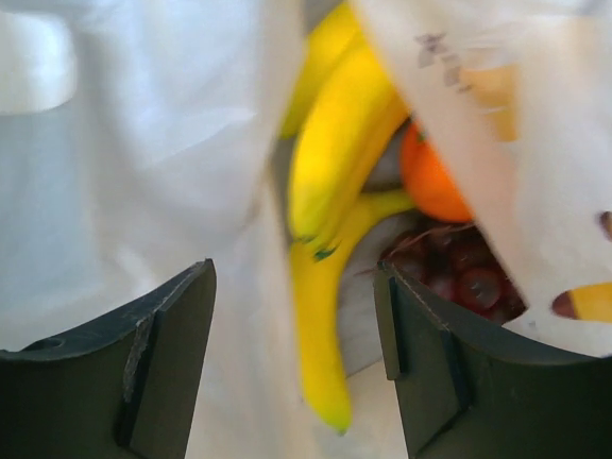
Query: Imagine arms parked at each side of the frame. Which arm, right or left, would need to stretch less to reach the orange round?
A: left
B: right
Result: B
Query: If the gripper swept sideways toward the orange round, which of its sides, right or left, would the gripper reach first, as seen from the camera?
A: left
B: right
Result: A
